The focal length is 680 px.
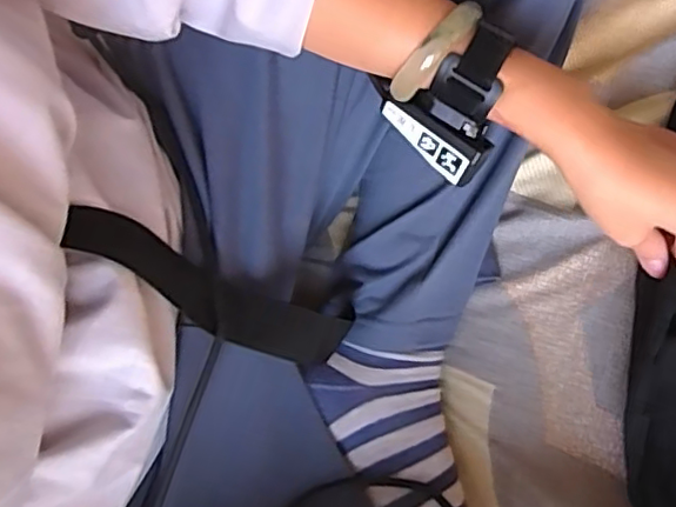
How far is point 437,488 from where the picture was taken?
17.61 inches

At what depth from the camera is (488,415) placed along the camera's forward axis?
0.475 metres

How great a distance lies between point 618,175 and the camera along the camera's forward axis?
350 millimetres

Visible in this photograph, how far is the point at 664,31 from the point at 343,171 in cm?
26.4

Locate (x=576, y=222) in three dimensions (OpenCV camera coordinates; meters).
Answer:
(0.171, -0.021, 0.461)

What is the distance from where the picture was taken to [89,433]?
0.361m

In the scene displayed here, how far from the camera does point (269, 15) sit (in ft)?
1.160

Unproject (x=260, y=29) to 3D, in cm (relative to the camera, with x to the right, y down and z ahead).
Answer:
(-3.9, -11.9, 36.2)

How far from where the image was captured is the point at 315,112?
1.398ft

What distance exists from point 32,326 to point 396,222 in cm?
22.1

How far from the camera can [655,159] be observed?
34.9 centimetres

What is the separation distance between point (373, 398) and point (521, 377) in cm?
10.3

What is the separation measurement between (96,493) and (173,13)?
0.240 meters

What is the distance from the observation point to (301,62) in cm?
42.2

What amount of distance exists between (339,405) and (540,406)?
5.35 inches

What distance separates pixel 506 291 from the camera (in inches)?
18.87

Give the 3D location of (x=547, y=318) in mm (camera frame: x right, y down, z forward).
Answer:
(149, 46, 466)

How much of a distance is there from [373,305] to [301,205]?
0.085 metres
